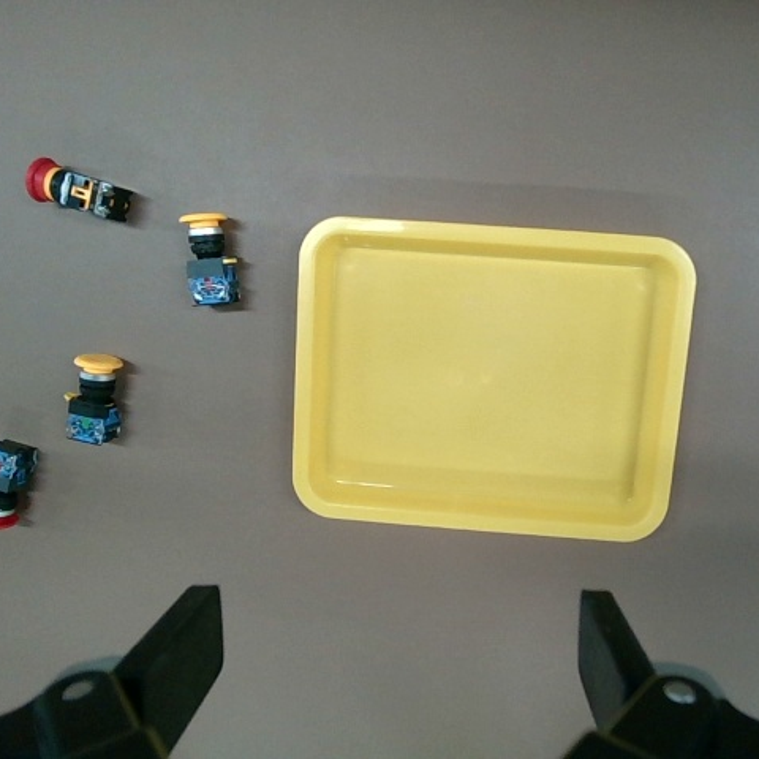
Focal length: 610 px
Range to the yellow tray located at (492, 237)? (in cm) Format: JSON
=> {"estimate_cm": 51.6}
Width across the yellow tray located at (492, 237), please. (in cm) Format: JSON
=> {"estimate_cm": 33.9}
